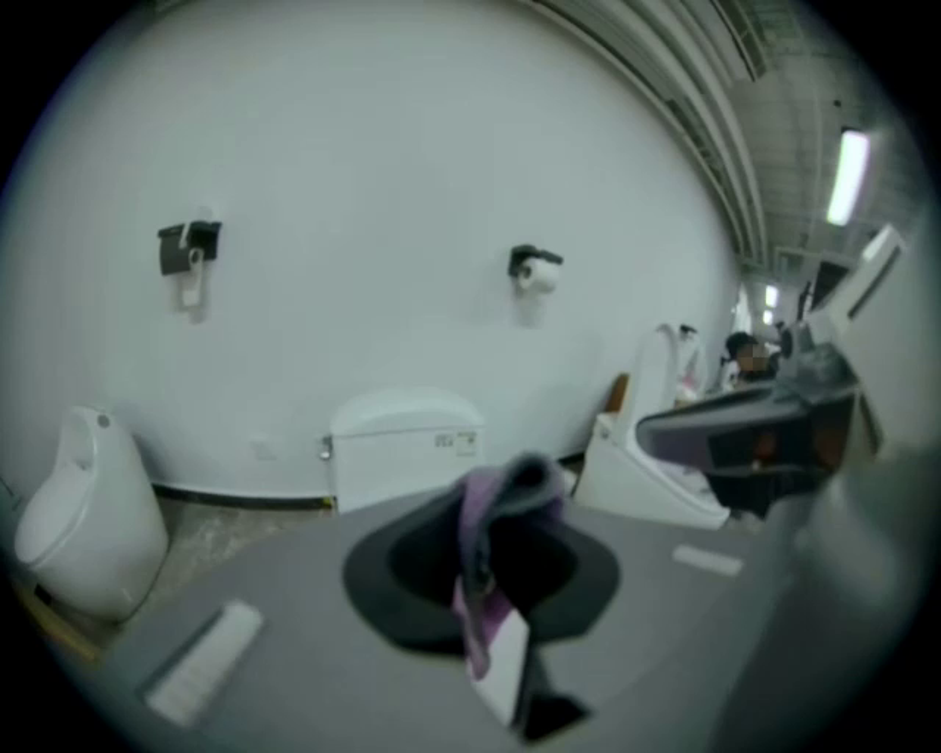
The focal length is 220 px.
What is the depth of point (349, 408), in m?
0.49
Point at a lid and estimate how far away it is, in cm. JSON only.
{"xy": [384, 412], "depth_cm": 45.6}
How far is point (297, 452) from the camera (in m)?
0.67
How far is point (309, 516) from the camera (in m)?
0.73
